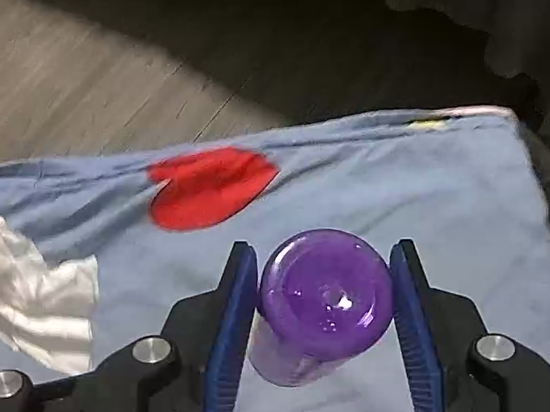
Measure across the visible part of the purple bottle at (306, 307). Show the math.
Real size ≈ 3.0 cm
Edge pixels: (259, 299), (391, 322)
Apparent size = √((391 − 259)² + (322 − 299)²) = 134 px
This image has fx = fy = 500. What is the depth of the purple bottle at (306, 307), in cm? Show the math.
Distance from the camera = focal length × real size / apparent size = 500 × 3.0 / 134 = 11.2 cm
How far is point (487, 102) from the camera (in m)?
0.668
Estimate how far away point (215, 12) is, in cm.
83.9
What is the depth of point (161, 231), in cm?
32.2
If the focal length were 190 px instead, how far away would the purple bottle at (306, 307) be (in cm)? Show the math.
Distance from the camera = focal length × real size / apparent size = 190 × 3.0 / 134 = 4.3 cm
